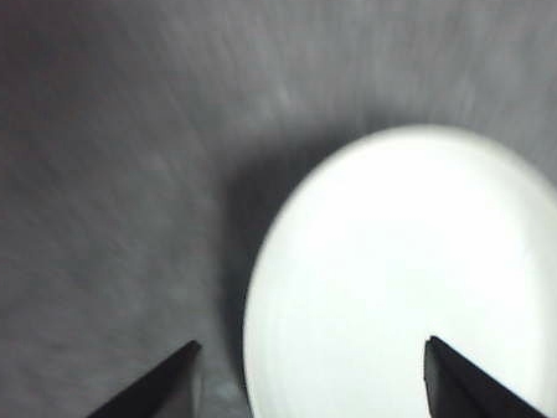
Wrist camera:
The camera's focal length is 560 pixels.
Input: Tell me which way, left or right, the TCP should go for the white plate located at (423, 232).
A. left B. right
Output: B. right
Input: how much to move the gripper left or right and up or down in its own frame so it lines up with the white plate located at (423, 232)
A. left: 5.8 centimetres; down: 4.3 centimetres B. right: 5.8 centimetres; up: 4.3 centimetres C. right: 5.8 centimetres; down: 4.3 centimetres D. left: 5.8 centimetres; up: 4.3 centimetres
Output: C. right: 5.8 centimetres; down: 4.3 centimetres
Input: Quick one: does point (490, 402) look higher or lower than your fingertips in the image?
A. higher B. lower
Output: B. lower
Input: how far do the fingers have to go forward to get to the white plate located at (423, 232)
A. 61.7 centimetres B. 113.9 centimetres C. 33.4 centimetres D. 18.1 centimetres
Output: D. 18.1 centimetres
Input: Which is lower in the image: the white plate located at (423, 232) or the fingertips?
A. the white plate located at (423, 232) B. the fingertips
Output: B. the fingertips
